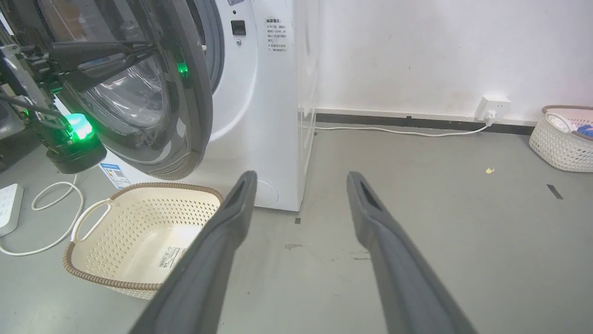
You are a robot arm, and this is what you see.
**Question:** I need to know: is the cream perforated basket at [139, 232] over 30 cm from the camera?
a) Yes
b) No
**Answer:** a)

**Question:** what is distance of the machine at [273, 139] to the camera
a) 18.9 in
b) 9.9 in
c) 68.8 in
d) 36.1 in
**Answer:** a)

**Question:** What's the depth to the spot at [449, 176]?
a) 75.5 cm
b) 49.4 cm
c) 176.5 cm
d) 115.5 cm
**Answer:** a)

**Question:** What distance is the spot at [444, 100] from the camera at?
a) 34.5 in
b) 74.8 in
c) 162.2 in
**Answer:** a)

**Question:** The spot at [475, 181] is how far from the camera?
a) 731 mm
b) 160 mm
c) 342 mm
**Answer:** a)

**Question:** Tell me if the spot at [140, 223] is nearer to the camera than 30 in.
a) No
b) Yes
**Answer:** b)

